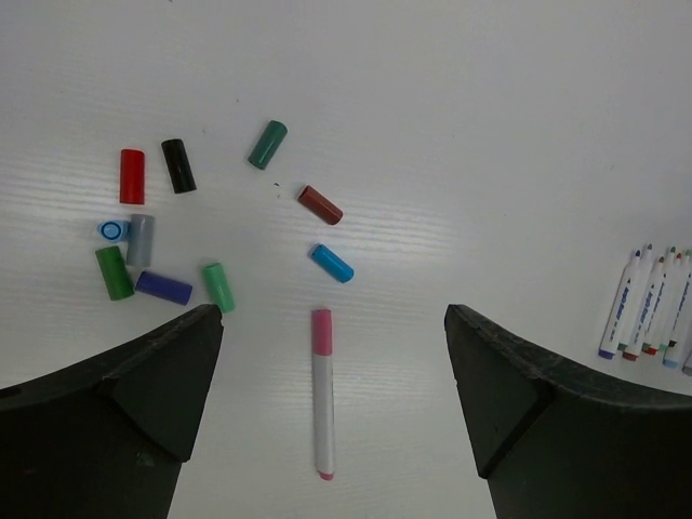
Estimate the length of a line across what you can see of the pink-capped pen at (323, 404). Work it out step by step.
Real size ≈ 12.3 cm
Edges: (321, 309), (325, 479)
Size in the image = √((325 - 321)² + (479 - 309)²) = 170 px
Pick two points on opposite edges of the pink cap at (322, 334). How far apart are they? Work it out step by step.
Real size ≈ 3.1 cm
Edges: (321, 309), (323, 355)
Size in the image = √((323 - 321)² + (355 - 309)²) = 46 px
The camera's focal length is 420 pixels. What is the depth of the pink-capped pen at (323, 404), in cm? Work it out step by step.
Distance = focal length × real size / size in the image = 420 × 12.3 / 170 = 30.4 cm
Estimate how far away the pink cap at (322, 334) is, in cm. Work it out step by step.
Distance = focal length × real size / size in the image = 420 × 3.1 / 46 = 28.3 cm
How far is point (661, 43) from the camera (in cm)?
40.7
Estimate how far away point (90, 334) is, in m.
0.24
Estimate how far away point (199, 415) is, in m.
0.13
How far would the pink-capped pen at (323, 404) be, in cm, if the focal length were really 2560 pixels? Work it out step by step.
Distance = focal length × real size / size in the image = 2560 × 12.3 / 170 = 185.2 cm
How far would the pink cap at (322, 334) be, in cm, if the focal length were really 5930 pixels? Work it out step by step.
Distance = focal length × real size / size in the image = 5930 × 3.1 / 46 = 399.6 cm
